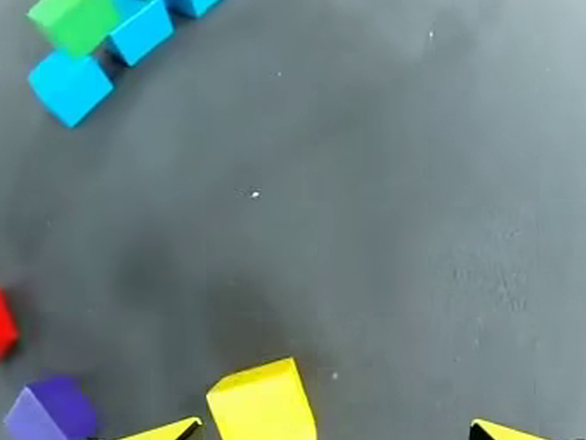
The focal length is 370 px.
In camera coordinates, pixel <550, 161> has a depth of 15.7 cm.
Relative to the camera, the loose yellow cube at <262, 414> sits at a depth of 10.4 cm.
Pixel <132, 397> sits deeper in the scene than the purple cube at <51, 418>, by 2.8 cm.
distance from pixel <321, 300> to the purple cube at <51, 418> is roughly 12.2 cm
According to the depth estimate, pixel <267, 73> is 16.6 cm from the camera.
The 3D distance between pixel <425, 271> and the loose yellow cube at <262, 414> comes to 8.7 cm.
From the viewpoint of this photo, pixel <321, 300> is 14.1 cm away.
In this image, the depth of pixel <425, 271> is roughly 14.4 cm.
